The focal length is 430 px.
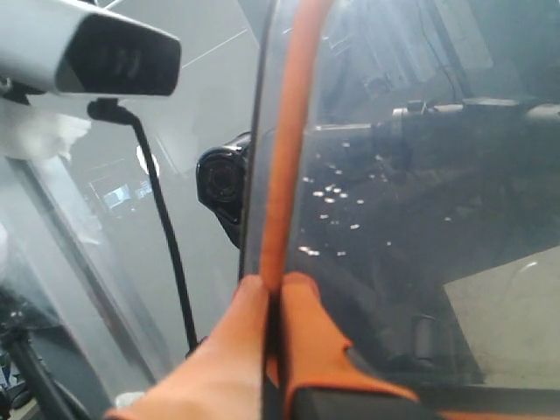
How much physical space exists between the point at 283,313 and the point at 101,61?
7.9 cm

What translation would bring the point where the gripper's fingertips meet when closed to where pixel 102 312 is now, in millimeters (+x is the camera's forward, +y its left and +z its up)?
(30, 60, -10)

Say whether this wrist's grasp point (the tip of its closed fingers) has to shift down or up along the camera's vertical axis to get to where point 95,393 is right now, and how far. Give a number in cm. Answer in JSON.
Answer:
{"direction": "down", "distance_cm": 3.0}

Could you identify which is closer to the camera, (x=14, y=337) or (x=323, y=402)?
(x=323, y=402)

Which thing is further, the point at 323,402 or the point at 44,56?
the point at 44,56

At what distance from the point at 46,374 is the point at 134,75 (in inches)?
3.59

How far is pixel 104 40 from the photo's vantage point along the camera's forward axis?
11.1 cm

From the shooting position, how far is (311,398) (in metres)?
0.064

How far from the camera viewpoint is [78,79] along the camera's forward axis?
0.107m

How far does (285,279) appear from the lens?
0.360ft

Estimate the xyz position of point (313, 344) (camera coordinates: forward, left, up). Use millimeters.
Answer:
(81, -7, -29)

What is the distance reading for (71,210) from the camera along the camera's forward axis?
0.156 metres

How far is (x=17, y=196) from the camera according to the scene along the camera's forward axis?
138mm

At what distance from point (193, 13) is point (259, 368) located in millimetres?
1511

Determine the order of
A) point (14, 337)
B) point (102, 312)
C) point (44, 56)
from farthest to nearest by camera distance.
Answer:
point (102, 312), point (14, 337), point (44, 56)

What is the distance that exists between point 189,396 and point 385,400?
0.029 m

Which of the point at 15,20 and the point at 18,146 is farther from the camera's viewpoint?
the point at 18,146

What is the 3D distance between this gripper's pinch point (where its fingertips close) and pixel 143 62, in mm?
84

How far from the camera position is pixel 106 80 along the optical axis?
119mm

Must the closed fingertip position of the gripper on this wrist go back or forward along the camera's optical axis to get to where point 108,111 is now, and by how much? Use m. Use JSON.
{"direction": "forward", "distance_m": 0.023}

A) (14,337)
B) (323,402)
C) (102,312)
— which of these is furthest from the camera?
(102,312)

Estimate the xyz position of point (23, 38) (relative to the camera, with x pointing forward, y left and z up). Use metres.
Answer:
(0.098, 0.057, 0.034)

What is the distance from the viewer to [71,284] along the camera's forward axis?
0.469 feet

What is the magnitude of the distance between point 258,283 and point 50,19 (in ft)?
0.256

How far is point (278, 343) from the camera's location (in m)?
0.107

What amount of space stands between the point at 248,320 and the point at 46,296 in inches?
3.13

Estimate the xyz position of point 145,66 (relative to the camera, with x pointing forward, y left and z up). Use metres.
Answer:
(0.136, 0.042, 0.039)
